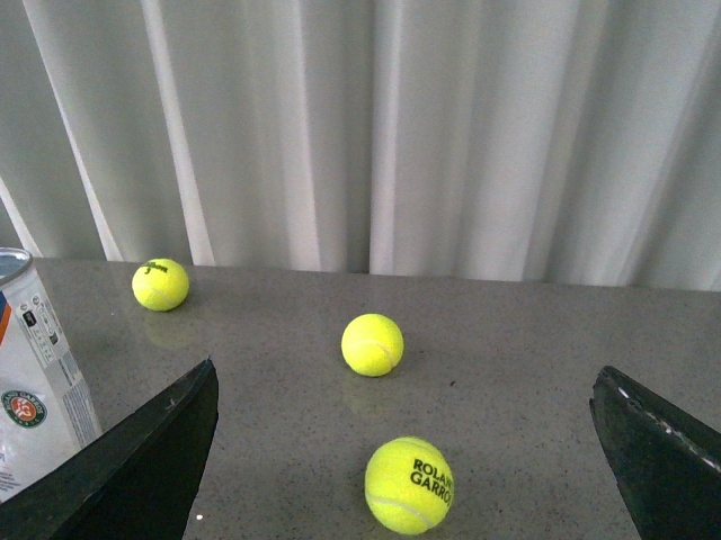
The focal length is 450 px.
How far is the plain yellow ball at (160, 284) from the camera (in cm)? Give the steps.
True size ~ 6.7 cm
Opposite edges: (160, 259), (160, 311)
Apparent size = 311 - 259 = 52 px
Depth = focal length * true size / apparent size = 450 * 6.7 / 52 = 58.0 cm
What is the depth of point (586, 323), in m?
0.584
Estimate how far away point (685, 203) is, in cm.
62.6
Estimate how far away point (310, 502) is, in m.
0.368
